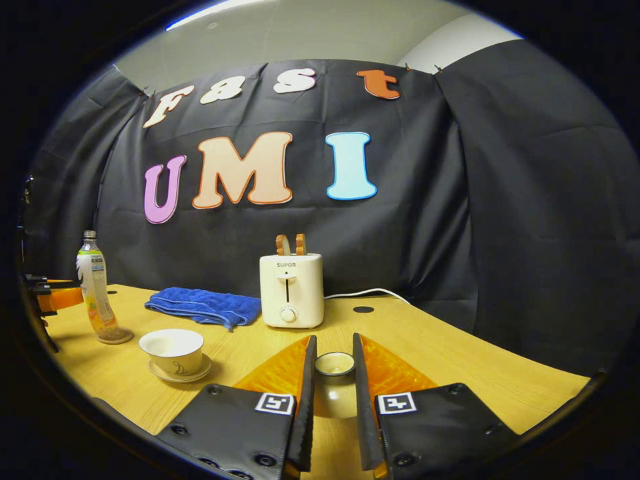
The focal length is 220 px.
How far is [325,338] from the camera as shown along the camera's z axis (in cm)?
37.8

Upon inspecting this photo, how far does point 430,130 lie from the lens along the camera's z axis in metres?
0.730

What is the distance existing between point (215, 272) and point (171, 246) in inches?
9.65

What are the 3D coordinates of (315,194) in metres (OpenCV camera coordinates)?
(-0.020, -0.188, 0.762)

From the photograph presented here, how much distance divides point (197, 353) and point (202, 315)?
261mm

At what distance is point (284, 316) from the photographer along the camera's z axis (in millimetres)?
412

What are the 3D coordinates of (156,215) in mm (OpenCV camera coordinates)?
(-738, -126, 753)

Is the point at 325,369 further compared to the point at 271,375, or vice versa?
the point at 325,369

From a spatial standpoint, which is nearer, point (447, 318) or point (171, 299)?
point (171, 299)

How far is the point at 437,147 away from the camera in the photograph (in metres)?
0.740

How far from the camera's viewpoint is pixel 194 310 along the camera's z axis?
0.437 meters

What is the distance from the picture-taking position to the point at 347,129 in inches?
30.40

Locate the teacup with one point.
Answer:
(173, 350)

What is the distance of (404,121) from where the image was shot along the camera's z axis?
2.525 ft

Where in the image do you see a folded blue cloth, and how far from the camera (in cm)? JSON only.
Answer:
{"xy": [203, 305], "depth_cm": 46.5}

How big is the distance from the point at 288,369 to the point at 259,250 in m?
0.703

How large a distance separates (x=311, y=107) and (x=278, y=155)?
30.8cm

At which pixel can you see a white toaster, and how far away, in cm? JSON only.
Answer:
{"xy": [291, 291], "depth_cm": 42.6}

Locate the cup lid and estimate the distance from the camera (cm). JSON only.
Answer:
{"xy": [334, 364], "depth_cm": 10.9}

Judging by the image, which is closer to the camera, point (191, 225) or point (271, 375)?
point (271, 375)

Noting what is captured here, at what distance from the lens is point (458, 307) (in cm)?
70.3
